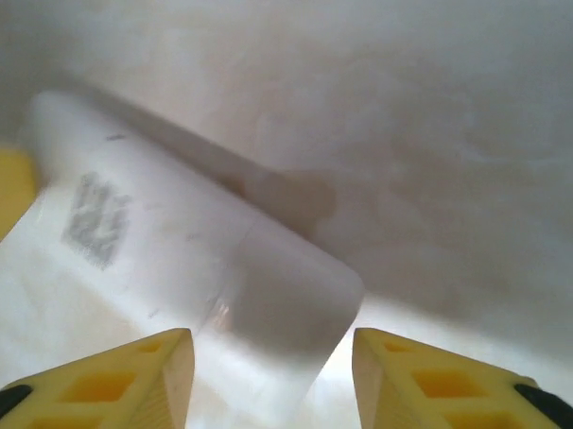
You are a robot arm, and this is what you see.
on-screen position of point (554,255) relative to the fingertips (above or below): Above
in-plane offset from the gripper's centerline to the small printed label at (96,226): Left by 0.057 metres, then up by 0.014 metres
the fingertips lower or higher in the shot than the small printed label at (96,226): Lower
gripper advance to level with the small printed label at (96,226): 0.038 metres
